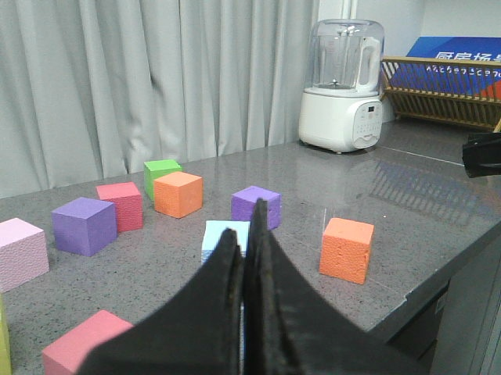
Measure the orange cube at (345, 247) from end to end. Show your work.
Actual size ~ 8.0 cm
Edges: (340, 277), (351, 221)
Size in the image = sqrt((351 - 340)**2 + (277 - 221)**2) = 57 px
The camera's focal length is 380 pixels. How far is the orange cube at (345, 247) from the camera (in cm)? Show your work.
Depth = focal length * actual size / size in the image = 380 * 8.0 / 57 = 53.3 cm
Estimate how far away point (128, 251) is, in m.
0.561
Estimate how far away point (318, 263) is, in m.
0.549
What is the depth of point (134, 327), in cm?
6.6
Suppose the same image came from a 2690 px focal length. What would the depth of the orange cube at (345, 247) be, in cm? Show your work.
Depth = focal length * actual size / size in the image = 2690 * 8.0 / 57 = 377.5 cm
